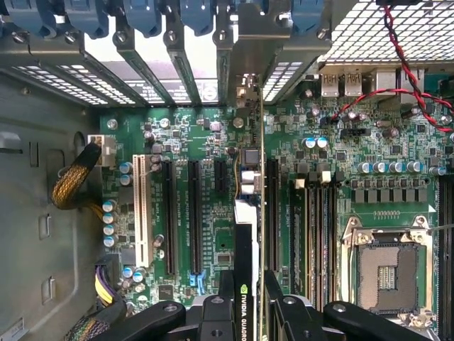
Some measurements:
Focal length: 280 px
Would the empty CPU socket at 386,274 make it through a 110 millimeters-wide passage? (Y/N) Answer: Y
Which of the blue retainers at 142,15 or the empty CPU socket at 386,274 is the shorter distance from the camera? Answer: The blue retainers is closer.
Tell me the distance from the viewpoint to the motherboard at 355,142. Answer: It's roughly 226 millimeters from the lens.
